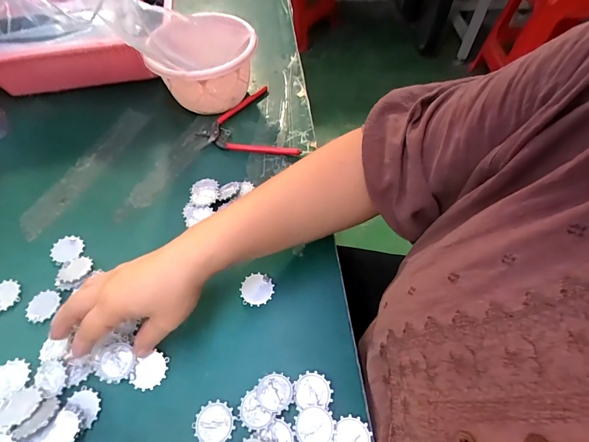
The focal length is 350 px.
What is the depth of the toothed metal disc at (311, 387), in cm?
29.9
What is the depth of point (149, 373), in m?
0.311
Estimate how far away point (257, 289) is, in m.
0.353
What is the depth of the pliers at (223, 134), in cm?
49.3
